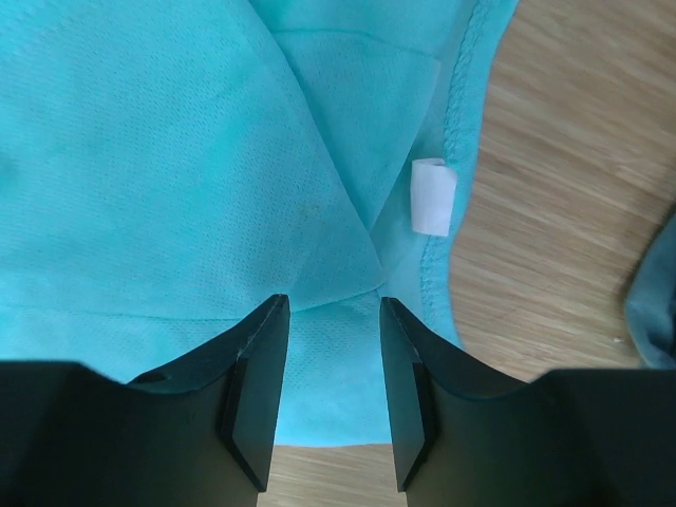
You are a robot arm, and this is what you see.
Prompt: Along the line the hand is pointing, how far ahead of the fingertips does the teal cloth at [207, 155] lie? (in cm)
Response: 3.9 centimeters along the approach axis.

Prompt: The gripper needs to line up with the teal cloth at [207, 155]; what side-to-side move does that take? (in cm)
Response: Something like 4.4 centimeters left.

